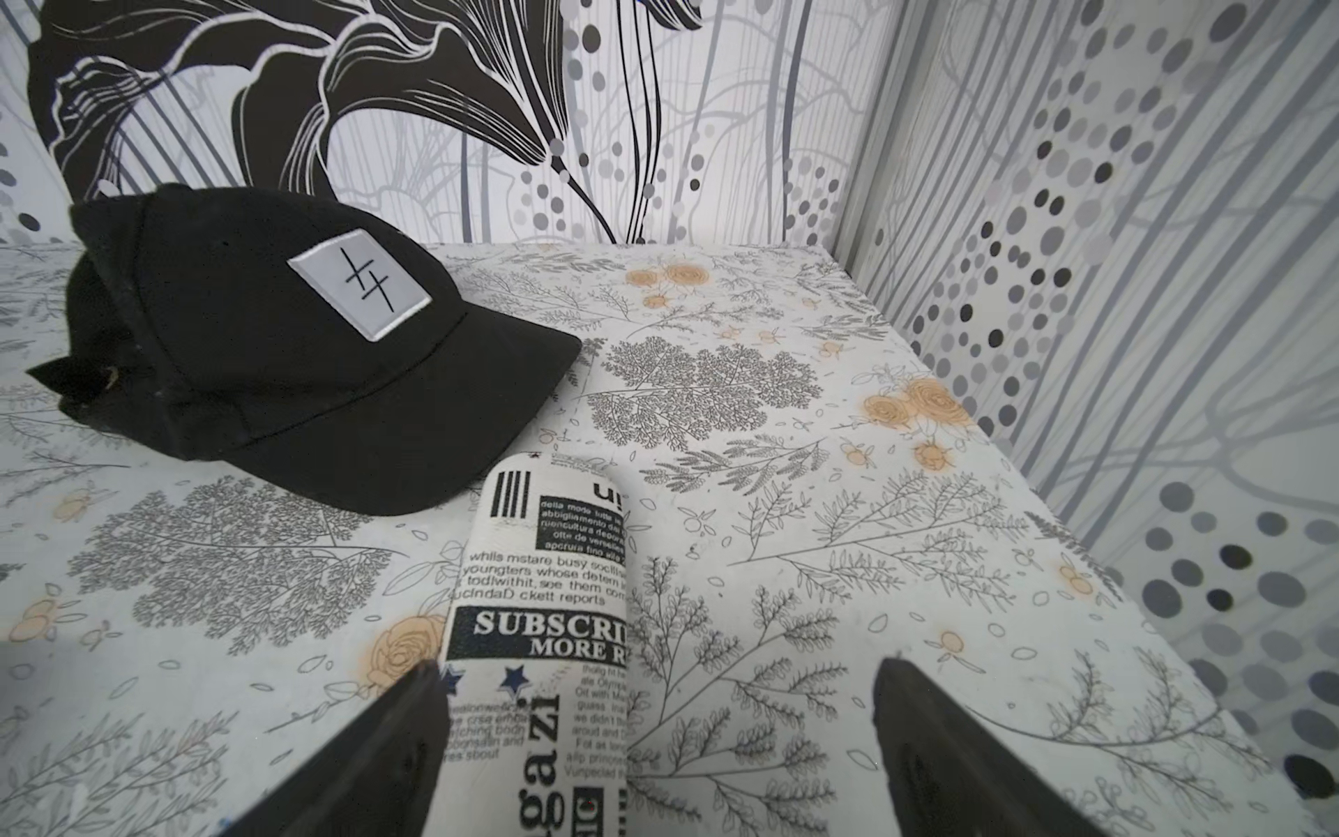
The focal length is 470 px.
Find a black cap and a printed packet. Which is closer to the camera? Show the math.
Black cap: at (291, 360), depth ≈ 21.2 cm
Printed packet: at (542, 580), depth ≈ 16.1 cm
Depths: 16.1 < 21.2
Closer: printed packet
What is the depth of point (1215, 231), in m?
0.221
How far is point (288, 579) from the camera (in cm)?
19.2
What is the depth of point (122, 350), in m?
0.233
